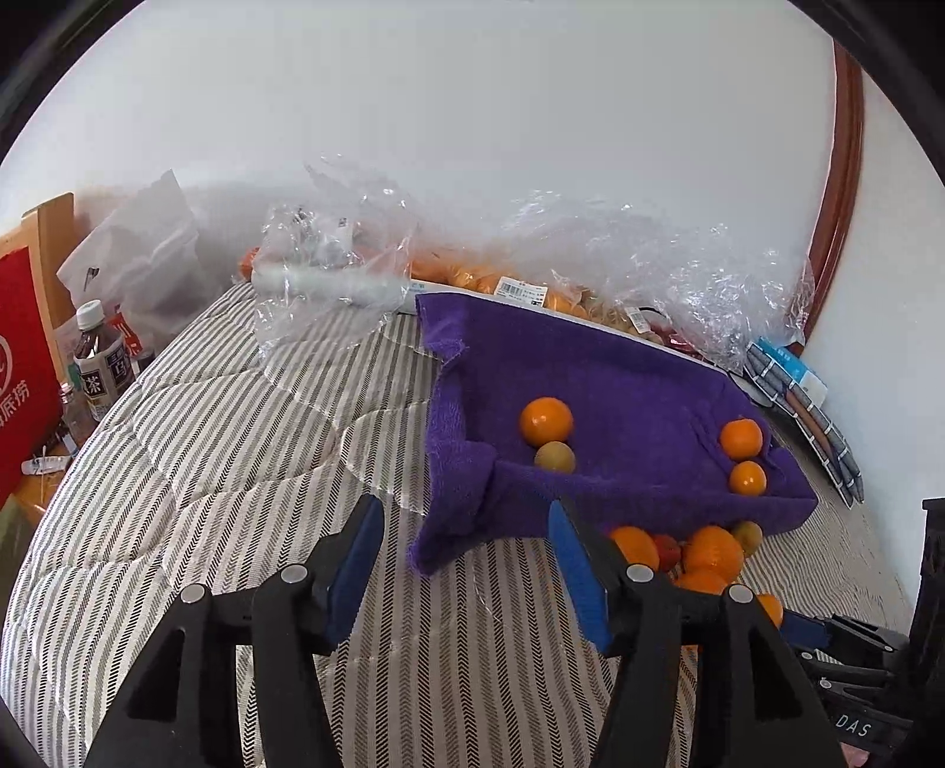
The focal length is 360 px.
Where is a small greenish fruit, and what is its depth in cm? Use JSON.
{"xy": [556, 456], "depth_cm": 19.4}
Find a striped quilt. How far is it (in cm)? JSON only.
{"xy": [207, 473], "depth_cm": 15.4}
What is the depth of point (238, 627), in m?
0.058
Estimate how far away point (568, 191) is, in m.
0.403
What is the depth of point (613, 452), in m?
0.240
